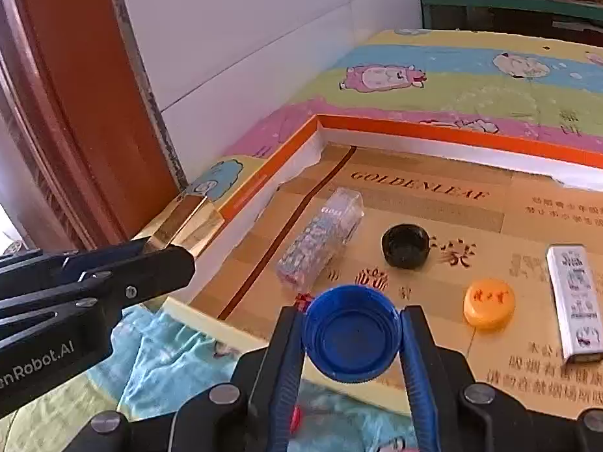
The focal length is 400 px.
[request] Rejecting the object shown lower in the frame, which of the blue bottle cap at pixel (352,324) or the black cap at pixel (406,242) would be chosen?
[reply] the black cap
[request] Suppose the blue bottle cap at pixel (352,324) is dragged straight away from the orange cap at pixel (489,301). Which way does it move in the camera's view, left or right?
[reply] left
[request] Starting a slow upward pan at the bottom of the picture, which would a viewer see before the other: the black cap at pixel (406,242) or the blue bottle cap at pixel (352,324)?
[reply] the blue bottle cap
[request] In a camera frame with z pointing forward, is the z-offset from the black cap at pixel (406,242) to the blue bottle cap at pixel (352,324) negative or positive?
[reply] negative
[request] Would it be wrong to say the orange cap at pixel (489,301) is in the left half of the picture?
[reply] yes
[request] If the camera wanted to lean toward the black cap at pixel (406,242), which way would it lean, left or right?
[reply] right
